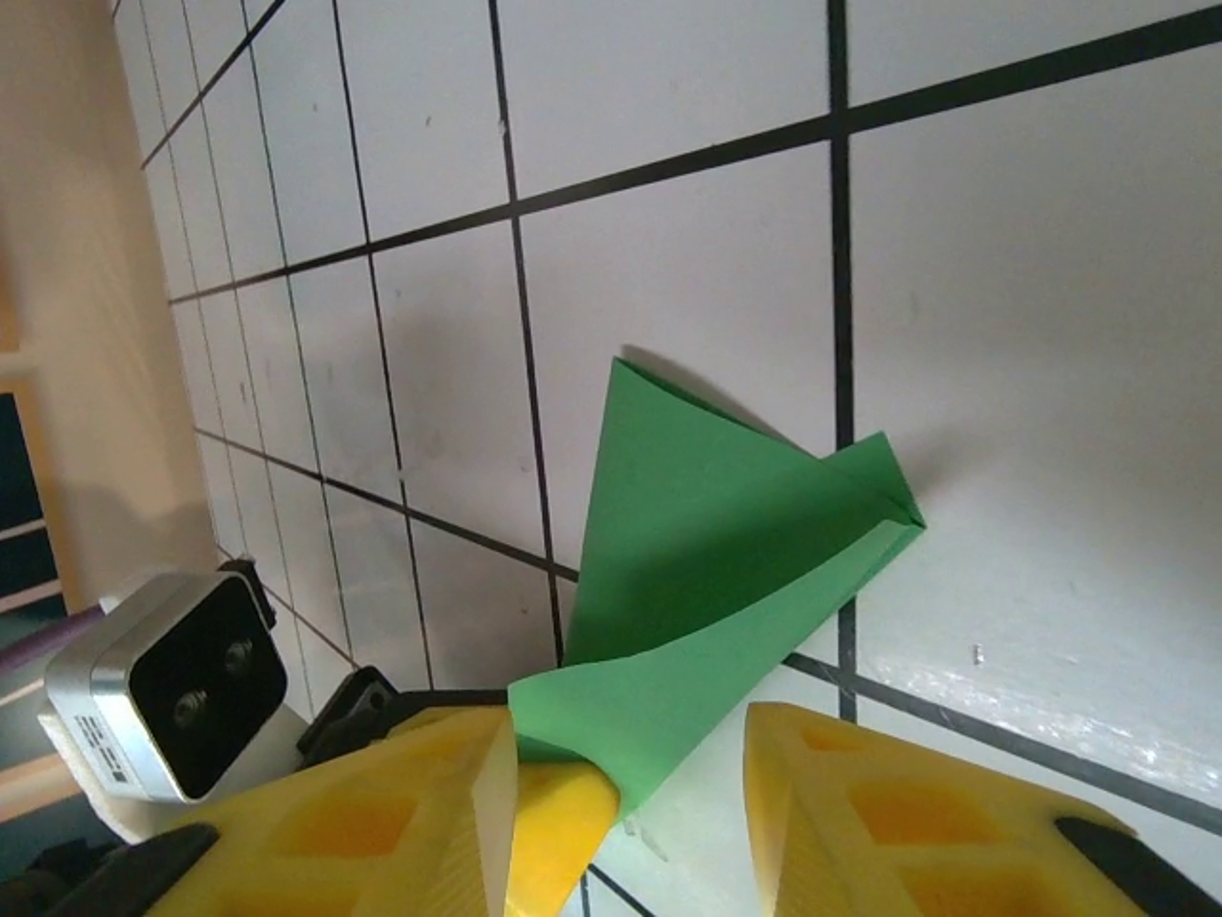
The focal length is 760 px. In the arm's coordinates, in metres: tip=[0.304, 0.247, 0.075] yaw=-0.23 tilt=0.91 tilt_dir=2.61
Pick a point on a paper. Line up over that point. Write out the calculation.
Paper: at (726, 554)
Going straight down, the gripper lands at: (908, 606)
Gap right in the image ~ -0.041 m
Gap up in the image ~ 0.000 m
Image right, in the arm's axes = (cos(yaw), sin(yaw)) = (cos(-0.23), sin(-0.23)) = (0.974, -0.228)
Image up, in the arm's axes = (-sin(yaw), cos(yaw)) = (0.228, 0.974)
Move = gap right * image right + gap up * image up = -0.041 * (0.974, -0.228) + 0.000 * (0.228, 0.974) = (-0.040, 0.009) m
New position = tip + move = (0.304, 0.247) + (-0.040, 0.009) = (0.264, 0.256) m
Distance to move = sqrt((-0.040)**2 + 0.009**2) = 0.041 m
Already lined up (within 0.02 m)? 0.041 >= 0.02, so no
